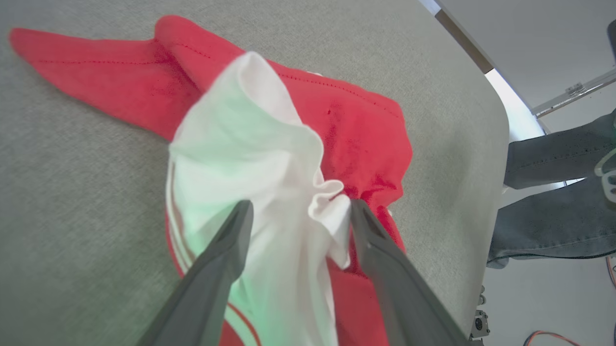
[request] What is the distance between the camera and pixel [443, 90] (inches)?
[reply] 14in
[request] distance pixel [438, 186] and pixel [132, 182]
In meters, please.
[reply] 0.28m
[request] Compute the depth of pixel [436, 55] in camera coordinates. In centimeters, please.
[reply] 40cm
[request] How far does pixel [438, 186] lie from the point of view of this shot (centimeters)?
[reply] 27cm
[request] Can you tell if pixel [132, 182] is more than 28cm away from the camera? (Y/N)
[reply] N
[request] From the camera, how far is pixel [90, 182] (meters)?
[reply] 0.13m
